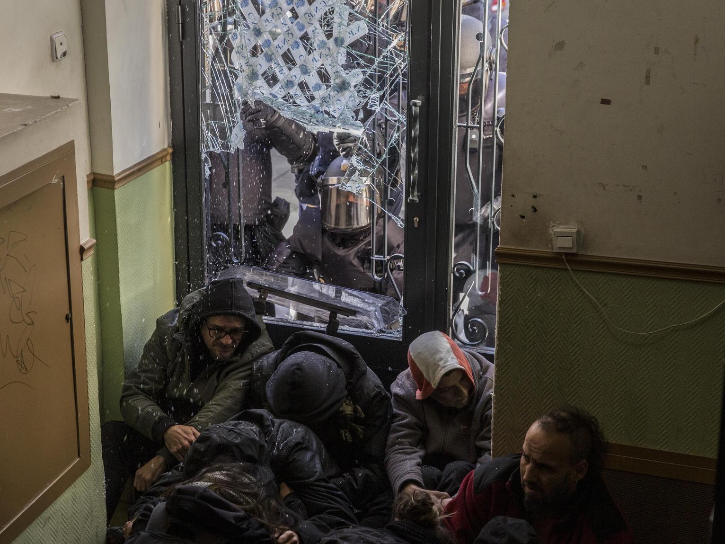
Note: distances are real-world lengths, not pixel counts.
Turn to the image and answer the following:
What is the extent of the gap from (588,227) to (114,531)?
1.82 m

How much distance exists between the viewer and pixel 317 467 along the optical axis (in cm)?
329

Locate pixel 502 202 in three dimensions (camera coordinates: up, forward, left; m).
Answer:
(0.20, 2.93, -0.41)

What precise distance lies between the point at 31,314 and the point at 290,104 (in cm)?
155

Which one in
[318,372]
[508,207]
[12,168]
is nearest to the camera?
[12,168]

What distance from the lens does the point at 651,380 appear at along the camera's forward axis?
2951 millimetres

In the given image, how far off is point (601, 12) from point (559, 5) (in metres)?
0.11

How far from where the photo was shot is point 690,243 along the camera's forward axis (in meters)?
2.80

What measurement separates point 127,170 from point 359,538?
1789mm

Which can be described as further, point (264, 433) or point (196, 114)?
point (196, 114)

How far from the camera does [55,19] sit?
340 cm

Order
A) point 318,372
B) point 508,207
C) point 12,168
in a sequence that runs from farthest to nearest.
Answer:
point 318,372 > point 508,207 > point 12,168

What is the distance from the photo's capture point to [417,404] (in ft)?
11.8

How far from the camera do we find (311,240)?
159 inches

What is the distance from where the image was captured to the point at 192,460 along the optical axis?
3.10 meters

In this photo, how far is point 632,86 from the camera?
107 inches

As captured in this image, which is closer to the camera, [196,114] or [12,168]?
[12,168]

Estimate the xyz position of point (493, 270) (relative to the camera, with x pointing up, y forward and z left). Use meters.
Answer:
(0.01, 3.80, -0.50)

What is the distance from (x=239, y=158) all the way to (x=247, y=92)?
0.91ft

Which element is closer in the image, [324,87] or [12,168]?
[12,168]

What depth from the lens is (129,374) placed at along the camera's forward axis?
153 inches

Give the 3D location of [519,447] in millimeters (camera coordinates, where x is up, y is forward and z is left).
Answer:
(-547, 3129, -488)

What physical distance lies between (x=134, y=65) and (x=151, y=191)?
509mm
